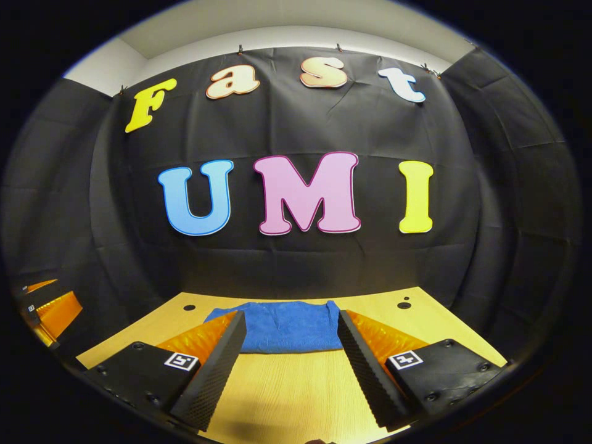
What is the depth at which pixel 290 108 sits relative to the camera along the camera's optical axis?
0.694 meters

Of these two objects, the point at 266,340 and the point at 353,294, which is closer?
the point at 266,340

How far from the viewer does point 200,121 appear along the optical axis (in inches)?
27.05

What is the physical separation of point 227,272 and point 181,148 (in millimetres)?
649

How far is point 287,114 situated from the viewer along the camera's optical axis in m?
0.698

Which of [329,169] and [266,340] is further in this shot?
[329,169]

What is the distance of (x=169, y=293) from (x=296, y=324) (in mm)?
694

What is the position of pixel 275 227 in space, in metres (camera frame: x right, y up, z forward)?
(-0.077, -0.023, 0.754)

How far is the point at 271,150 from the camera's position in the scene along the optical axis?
721 millimetres

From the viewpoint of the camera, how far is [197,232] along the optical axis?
2.486 ft

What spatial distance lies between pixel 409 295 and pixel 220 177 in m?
0.995

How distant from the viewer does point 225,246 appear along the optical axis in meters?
0.775

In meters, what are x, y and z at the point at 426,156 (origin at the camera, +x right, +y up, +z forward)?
(0.584, 0.332, 0.697)

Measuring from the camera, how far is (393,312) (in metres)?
0.612

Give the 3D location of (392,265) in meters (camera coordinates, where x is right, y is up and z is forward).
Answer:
(0.418, -0.209, 0.763)

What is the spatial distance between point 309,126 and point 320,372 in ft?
3.023

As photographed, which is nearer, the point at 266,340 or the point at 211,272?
the point at 266,340

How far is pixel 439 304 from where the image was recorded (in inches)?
23.04

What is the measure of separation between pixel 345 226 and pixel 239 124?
0.643 m

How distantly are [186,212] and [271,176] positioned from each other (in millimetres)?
397

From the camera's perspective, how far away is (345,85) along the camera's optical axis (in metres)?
0.678
